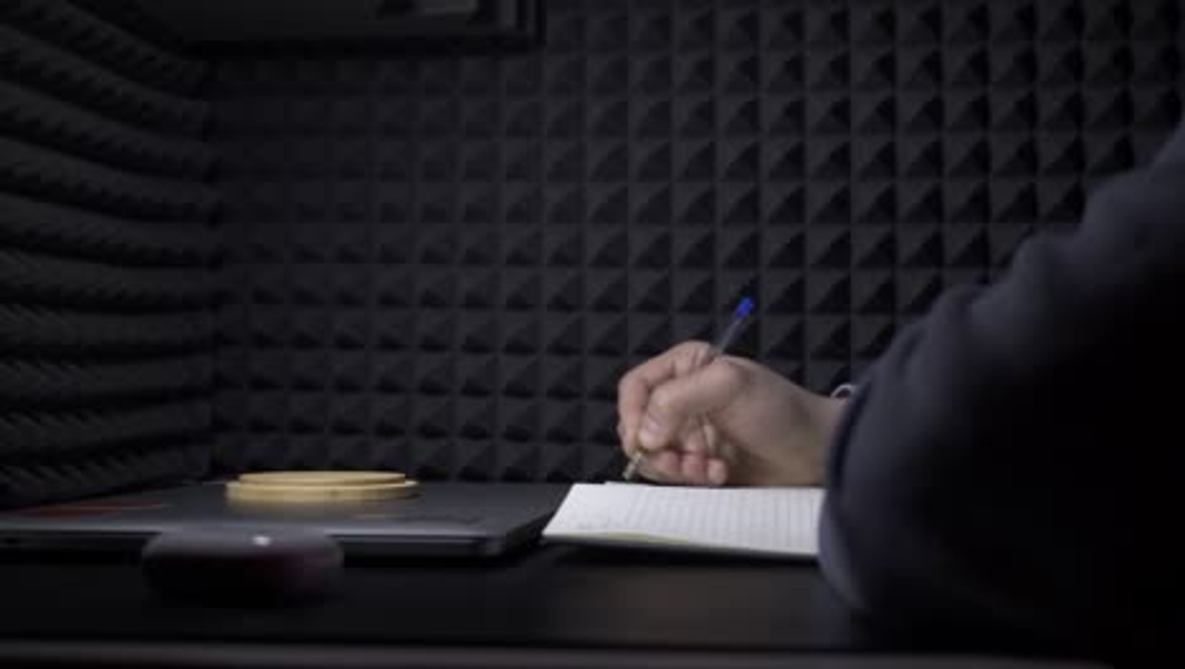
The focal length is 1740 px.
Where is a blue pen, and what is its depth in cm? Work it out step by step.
Pixel: (707, 361)
Edge pixels: (624, 477), (750, 297)
Span in pixels = √((750 - 624)² + (477 - 297)²) = 220 px
True span ≈ 14.3 cm
Depth = focal length × true span / span in pixels = 1740 × 14.3 / 220 = 113.1 cm
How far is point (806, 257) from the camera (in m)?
1.240
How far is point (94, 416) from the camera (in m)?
1.154
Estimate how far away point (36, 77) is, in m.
1.084
